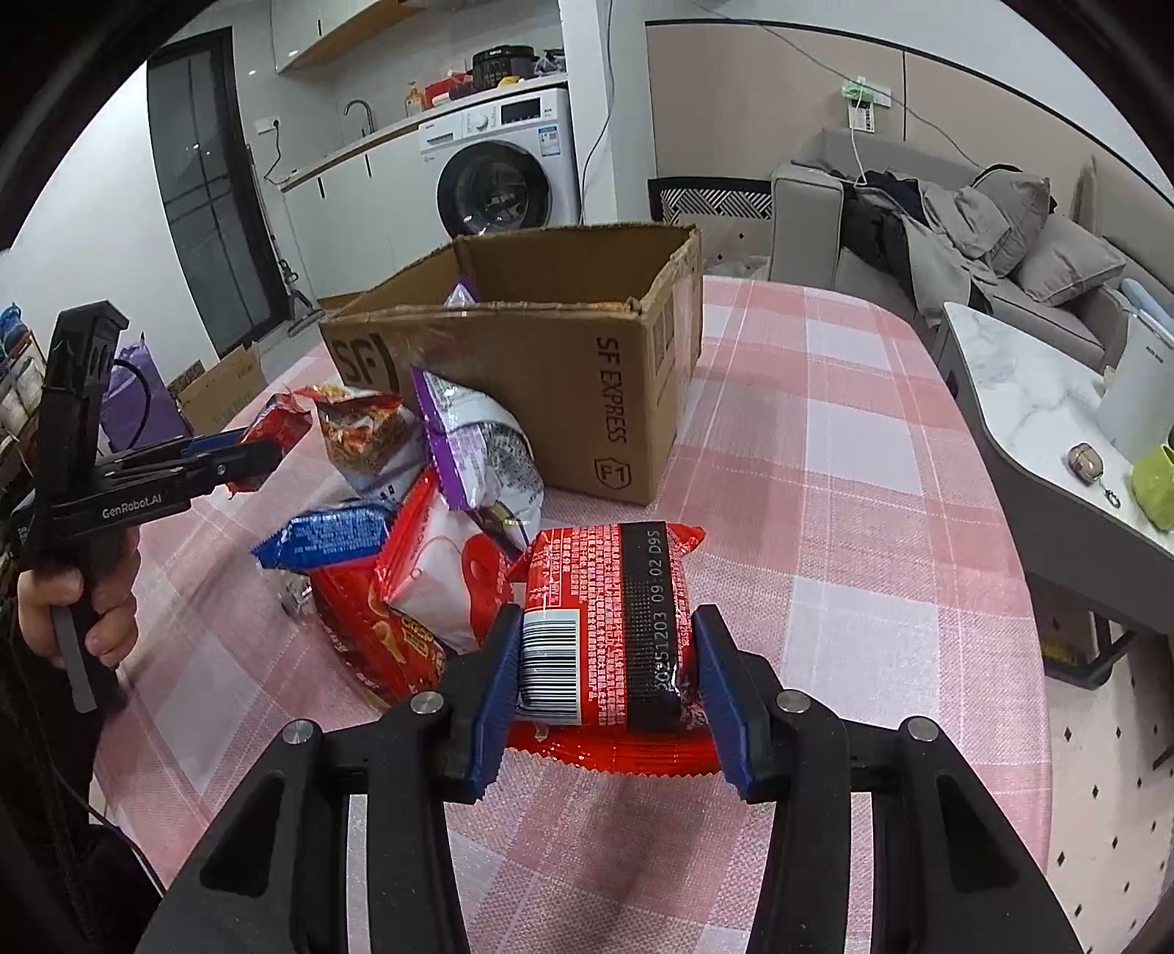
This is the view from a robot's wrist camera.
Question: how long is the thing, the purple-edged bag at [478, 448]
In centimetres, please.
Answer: 8.7 centimetres

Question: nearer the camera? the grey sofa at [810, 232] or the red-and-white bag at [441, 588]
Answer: The red-and-white bag

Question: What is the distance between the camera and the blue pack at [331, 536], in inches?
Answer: 7.4 inches

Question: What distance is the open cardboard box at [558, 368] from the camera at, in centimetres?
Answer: 20.6 centimetres

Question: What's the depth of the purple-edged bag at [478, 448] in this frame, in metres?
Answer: 0.202 metres

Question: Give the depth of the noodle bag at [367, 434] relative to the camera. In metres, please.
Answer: 0.209 metres

